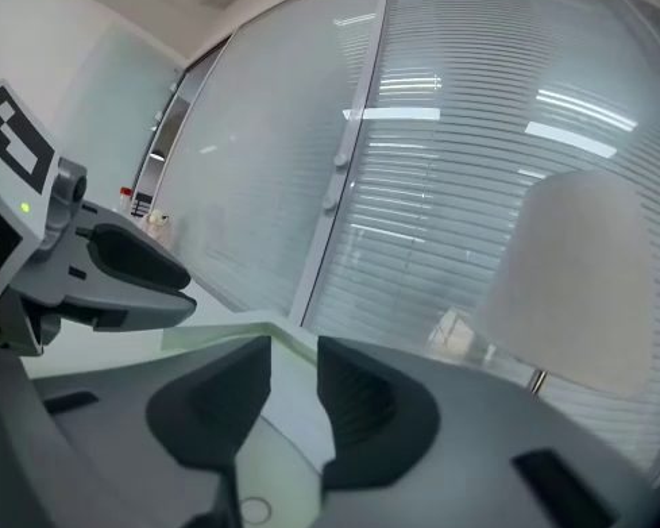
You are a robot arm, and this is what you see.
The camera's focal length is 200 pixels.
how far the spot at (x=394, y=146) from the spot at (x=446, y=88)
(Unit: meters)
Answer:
0.195 m
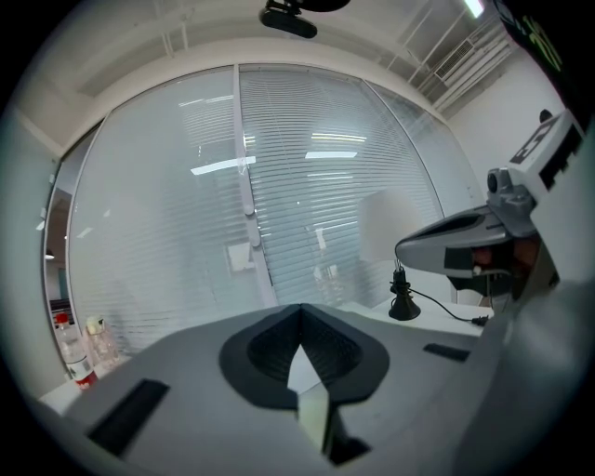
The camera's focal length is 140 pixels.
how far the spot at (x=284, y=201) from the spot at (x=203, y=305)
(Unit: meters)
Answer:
0.392 m
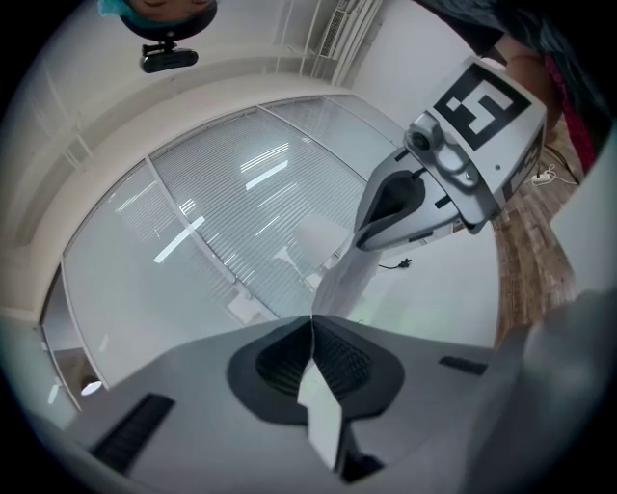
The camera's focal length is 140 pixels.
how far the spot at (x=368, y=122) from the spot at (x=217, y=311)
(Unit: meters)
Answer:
2.107 m
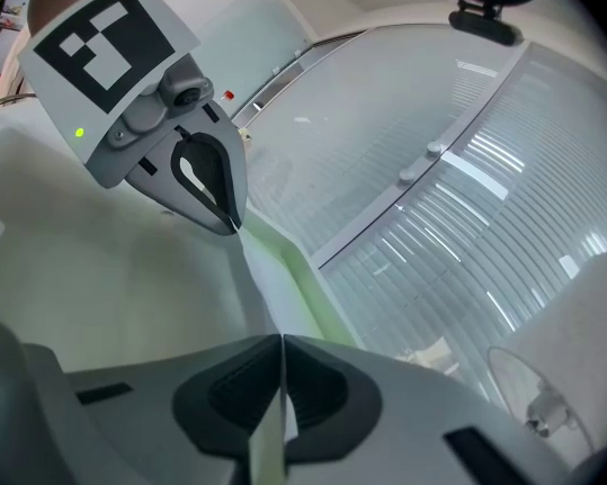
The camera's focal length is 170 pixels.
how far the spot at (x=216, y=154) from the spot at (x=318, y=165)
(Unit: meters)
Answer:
0.411 m
